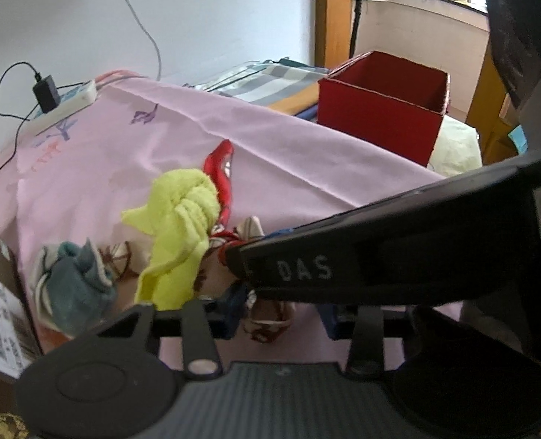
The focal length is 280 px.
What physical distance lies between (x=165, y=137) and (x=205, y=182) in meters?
0.139

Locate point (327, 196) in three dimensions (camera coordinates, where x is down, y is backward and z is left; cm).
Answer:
(-1.8, -21.5, -4.5)

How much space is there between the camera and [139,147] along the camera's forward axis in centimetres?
28.7

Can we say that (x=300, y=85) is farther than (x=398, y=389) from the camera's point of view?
Yes

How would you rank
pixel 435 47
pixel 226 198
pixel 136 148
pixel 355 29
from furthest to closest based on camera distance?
pixel 435 47, pixel 355 29, pixel 136 148, pixel 226 198

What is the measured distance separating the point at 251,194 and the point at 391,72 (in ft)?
1.682

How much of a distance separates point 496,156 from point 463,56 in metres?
1.156

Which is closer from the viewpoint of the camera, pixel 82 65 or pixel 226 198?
pixel 226 198

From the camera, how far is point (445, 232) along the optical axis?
3.9 cm

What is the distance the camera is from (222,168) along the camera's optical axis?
0.770ft

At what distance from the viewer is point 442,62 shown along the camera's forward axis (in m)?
1.649

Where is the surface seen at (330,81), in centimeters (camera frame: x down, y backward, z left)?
(-20.5, -36.7, -8.7)

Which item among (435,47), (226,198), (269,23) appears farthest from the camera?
(435,47)

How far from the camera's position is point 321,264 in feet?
0.209

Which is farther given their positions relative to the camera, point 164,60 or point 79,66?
point 164,60

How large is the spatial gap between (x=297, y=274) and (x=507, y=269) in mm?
51

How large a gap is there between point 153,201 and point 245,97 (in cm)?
46.1

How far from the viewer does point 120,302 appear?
0.534ft

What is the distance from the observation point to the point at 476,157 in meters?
0.445

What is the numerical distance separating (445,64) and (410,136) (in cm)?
210.2

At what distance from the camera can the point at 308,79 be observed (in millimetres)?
601

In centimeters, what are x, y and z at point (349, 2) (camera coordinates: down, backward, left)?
(-113.7, -106.1, -39.2)

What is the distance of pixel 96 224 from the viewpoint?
0.212 m
